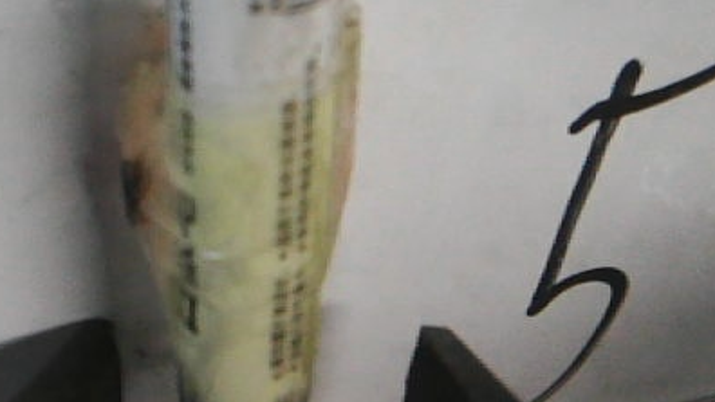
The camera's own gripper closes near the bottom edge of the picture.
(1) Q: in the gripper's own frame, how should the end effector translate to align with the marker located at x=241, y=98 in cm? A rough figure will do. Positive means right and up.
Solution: [0, 5]
